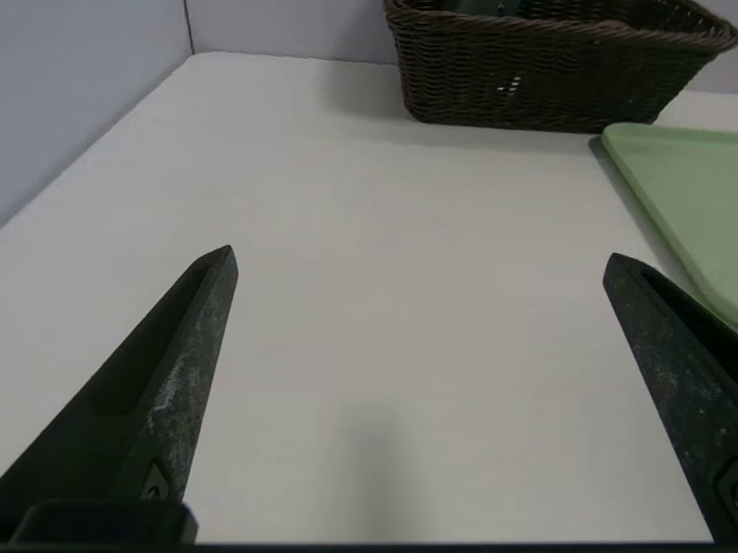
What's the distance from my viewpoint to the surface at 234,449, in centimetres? 20.3 cm
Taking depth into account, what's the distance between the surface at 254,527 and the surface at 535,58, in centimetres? 38.7 cm
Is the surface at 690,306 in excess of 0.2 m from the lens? no
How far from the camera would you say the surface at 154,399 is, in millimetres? 76 mm
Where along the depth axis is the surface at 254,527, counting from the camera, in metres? 0.179 m
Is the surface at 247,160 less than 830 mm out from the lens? yes
